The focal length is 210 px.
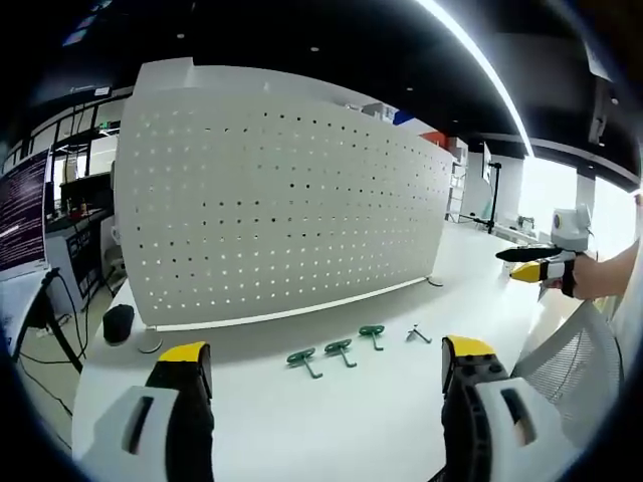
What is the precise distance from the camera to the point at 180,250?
0.829 ft

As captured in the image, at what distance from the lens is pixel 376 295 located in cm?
47.9

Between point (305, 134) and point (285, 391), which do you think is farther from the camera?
point (305, 134)

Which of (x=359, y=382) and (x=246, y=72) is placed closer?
(x=359, y=382)

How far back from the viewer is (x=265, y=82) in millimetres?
2119

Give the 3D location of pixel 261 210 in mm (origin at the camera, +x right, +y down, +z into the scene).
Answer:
(-91, -51, 296)

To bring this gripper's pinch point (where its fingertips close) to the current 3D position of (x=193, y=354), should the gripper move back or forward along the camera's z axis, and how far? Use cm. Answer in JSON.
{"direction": "back", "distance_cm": 4.7}

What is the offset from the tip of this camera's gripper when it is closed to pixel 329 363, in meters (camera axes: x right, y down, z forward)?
(0.009, 0.122, 0.153)

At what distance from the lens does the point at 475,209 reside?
406.9 cm

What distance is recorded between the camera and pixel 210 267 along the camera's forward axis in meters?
0.28

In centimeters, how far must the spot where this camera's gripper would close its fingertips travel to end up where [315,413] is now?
16.4

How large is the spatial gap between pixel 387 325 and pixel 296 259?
210 mm

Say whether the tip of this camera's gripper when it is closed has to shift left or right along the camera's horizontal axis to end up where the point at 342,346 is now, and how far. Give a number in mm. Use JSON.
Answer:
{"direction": "right", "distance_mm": 29}

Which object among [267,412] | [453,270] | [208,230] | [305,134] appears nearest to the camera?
[267,412]

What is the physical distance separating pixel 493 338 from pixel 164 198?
0.63 m

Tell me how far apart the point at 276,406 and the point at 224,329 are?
0.17 metres

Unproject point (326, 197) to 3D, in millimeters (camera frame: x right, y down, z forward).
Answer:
(2, -78, 339)

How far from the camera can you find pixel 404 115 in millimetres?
3409

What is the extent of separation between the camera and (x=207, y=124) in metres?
0.22

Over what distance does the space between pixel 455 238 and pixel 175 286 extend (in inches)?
54.91

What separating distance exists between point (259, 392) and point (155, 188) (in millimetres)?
299

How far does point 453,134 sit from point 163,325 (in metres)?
5.44

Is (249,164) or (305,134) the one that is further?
(305,134)

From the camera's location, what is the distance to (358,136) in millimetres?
328

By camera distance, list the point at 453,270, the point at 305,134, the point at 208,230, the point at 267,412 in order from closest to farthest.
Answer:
the point at 267,412, the point at 208,230, the point at 305,134, the point at 453,270

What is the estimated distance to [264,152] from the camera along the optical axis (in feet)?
0.88

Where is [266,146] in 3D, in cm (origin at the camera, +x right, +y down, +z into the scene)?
(-8.1, -13.9, 26.8)
